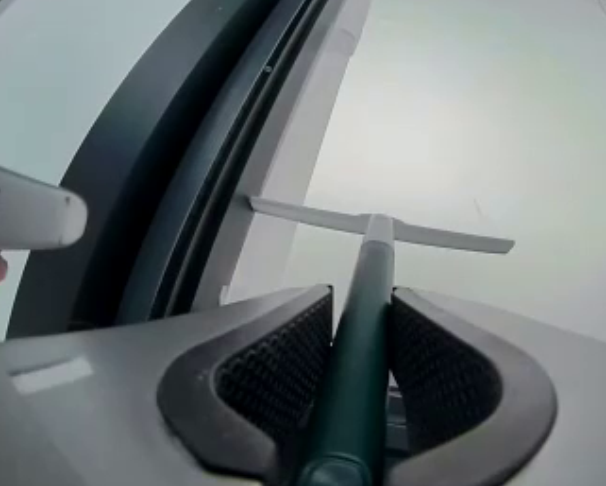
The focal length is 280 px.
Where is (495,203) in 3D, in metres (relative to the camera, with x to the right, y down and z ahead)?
(0.187, -0.030, 0.240)

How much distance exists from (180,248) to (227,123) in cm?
10.1

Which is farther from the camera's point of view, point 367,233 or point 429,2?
point 429,2

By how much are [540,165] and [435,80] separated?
0.16 m

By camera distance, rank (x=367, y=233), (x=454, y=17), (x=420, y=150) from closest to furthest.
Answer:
(x=367, y=233)
(x=420, y=150)
(x=454, y=17)

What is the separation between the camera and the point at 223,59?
8.78 inches

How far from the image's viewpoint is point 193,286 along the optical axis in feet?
0.75

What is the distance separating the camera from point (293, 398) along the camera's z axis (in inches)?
3.61

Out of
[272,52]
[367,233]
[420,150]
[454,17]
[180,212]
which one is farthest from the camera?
[454,17]

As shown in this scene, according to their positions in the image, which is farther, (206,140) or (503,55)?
(503,55)

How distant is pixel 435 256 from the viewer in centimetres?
24.4

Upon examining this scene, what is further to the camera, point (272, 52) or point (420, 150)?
point (420, 150)

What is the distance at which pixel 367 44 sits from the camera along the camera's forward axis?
308 millimetres

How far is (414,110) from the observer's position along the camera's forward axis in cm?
27.6

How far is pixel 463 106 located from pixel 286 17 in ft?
0.74

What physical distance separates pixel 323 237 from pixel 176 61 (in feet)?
0.67

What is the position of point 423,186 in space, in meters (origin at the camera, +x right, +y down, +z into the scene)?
(0.117, -0.052, 0.259)

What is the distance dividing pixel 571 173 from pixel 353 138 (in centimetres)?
25.3

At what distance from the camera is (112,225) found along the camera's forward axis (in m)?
0.19

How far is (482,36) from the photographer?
0.913 feet

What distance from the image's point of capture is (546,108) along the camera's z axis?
24.2 centimetres

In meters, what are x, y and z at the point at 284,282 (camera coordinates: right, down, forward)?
(-0.017, 0.035, 0.266)

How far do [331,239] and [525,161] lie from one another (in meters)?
0.23
